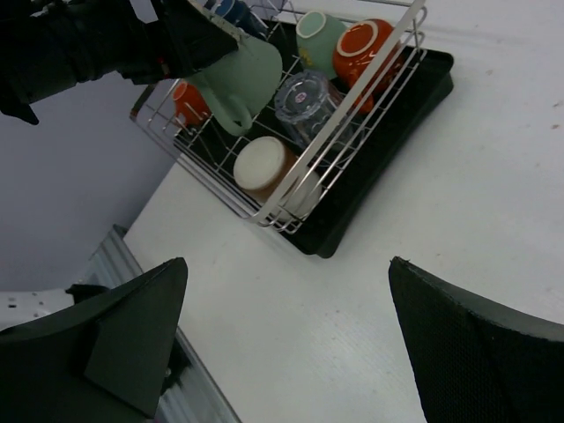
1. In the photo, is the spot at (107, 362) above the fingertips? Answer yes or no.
No
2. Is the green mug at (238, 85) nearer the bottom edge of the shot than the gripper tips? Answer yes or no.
No
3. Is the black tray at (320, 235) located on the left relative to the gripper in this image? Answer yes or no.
No
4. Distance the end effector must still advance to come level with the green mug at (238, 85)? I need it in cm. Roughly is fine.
27
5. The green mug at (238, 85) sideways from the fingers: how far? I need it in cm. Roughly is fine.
6 left
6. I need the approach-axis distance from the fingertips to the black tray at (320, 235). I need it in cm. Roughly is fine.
17
